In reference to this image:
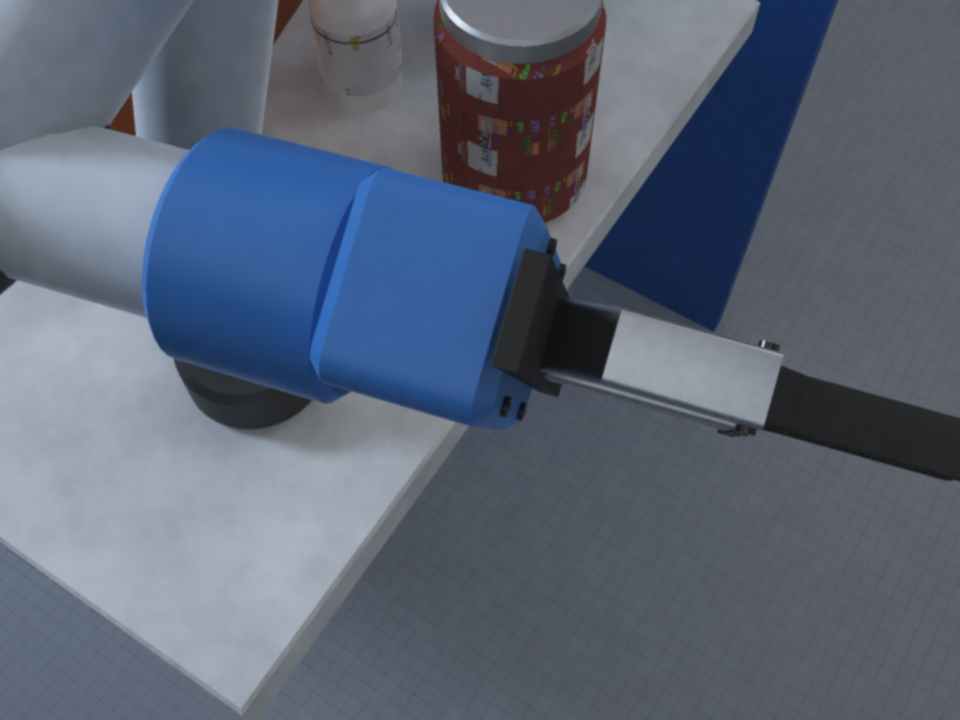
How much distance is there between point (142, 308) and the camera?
10.22 inches

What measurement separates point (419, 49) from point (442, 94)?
0.506 feet

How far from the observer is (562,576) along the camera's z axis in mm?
1251

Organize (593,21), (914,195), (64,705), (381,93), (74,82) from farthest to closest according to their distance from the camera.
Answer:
(914,195) > (64,705) > (381,93) > (593,21) > (74,82)

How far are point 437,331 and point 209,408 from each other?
342mm

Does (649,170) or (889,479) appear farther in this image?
(889,479)

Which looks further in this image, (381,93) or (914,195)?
(914,195)

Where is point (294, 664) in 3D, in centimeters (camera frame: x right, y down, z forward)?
(-9.1, 15.0, 51.2)

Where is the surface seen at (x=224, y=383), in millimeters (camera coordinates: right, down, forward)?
(-129, 12, 525)

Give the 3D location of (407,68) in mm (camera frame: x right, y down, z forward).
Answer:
(-48, -191, 682)

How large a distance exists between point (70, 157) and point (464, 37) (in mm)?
285

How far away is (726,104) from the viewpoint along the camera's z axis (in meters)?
1.09

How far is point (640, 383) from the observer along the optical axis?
219 millimetres

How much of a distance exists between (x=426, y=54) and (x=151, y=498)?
0.34 meters

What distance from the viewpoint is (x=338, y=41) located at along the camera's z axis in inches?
24.09

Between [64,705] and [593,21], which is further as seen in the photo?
[64,705]

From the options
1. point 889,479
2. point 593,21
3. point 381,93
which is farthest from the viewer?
point 889,479

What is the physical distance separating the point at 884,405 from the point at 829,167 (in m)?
1.44

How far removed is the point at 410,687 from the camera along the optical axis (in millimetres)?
1187

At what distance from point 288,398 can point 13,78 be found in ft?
0.98

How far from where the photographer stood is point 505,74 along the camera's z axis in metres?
0.51

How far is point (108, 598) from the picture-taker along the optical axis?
19.92 inches

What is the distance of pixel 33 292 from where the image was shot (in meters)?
0.59
